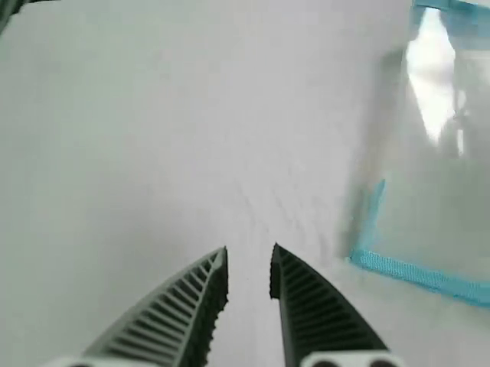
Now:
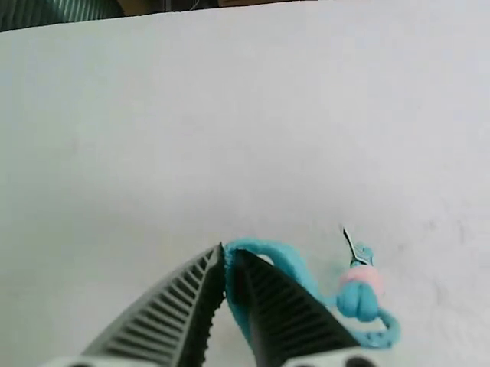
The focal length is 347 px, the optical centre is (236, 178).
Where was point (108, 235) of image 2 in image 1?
[232, 161]
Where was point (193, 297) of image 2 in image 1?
on the gripper
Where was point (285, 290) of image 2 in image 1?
on the gripper
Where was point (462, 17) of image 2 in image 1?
out of view
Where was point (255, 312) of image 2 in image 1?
on the gripper
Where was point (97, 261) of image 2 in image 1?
[219, 185]
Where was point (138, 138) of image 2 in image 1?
[269, 77]
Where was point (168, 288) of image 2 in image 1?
on the gripper
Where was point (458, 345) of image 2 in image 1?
out of view
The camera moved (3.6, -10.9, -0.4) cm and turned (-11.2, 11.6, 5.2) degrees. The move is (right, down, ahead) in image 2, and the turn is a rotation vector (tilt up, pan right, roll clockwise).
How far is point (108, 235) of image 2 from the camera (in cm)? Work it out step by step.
Same point in image 1: (232, 161)
Lens distortion: small
Without the rotation = (232, 161) rotated by (11.2, -11.6, -5.2) degrees = (154, 94)
Parallax in y = 94 - 235 = -141 px
Pixels from centre = 94 - 178 = -84 px
Depth = (focal length * move down - pixels from centre * move ahead) / parallax = (347 * (-10.9) - (-84) * (-0.4)) / (-141) = (-3782.3 - 33.6) / (-141) = -3815.9 / (-141) = 27.1 cm
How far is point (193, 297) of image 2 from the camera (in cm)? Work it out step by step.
Same point in image 1: it moves with the camera, so can't triangulate
Depth by eye: about 9.7 cm
